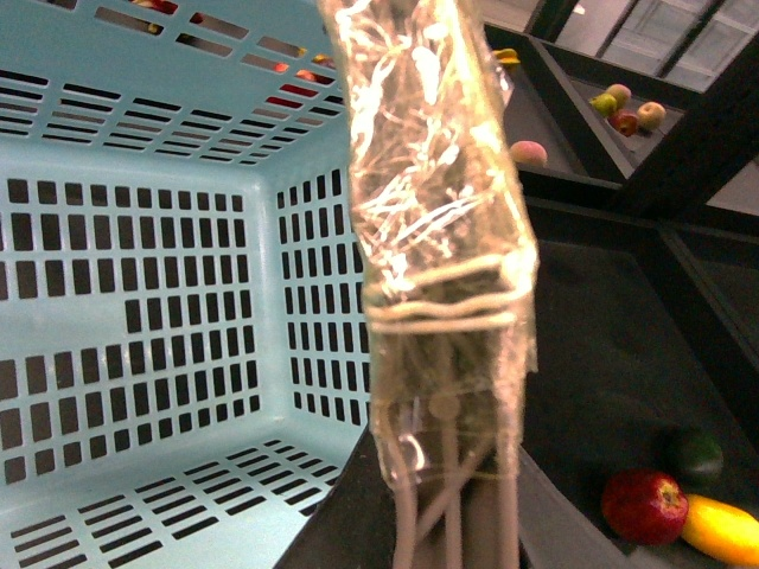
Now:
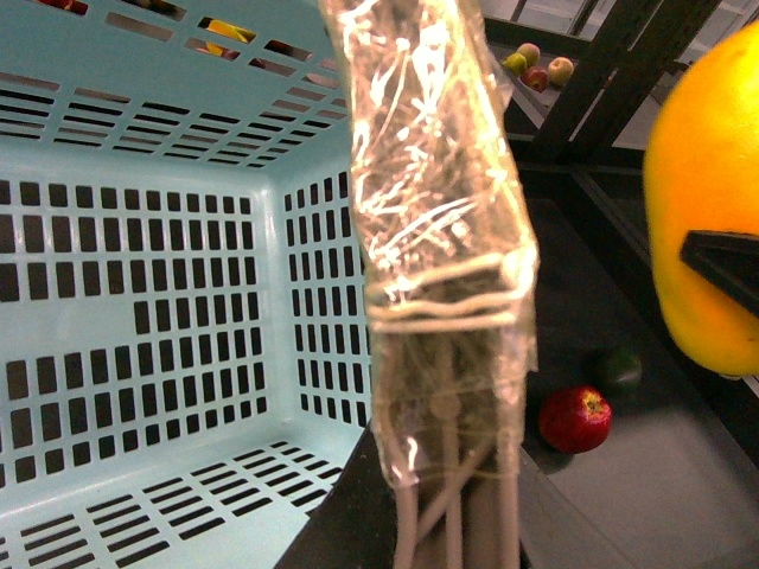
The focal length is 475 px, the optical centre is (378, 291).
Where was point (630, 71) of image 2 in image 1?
[739, 129]
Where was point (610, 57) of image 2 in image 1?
[719, 112]
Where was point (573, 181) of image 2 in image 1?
[658, 238]
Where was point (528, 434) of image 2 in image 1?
[589, 514]
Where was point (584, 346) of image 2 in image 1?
[655, 421]
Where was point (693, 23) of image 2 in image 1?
out of view
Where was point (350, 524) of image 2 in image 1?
on the gripper
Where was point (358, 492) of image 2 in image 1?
on the gripper
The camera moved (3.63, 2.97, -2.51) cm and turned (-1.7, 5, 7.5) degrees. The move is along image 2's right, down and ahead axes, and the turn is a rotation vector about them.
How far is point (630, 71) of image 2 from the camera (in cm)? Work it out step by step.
In image 1: (739, 129)
Lens distortion: small
With the camera's turn undone = (739, 129) rotated by (1.7, -5, -7.5) degrees = (658, 82)
Parallax in x = 658 - 630 = 28 px
Pixels from centre = 658 - 378 = 280 px
Depth = (focal length · move right - pixels from centre · move ahead) / parallax = (475 · 3.63 - 280 · (-2.51)) / 28 = (1724.25 - (-702.8)) / 28 = 2427.05 / 28 = 86.7 cm
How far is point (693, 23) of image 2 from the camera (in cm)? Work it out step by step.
In image 1: out of view, so can't triangulate
Estimated depth ≈ 79.6 cm
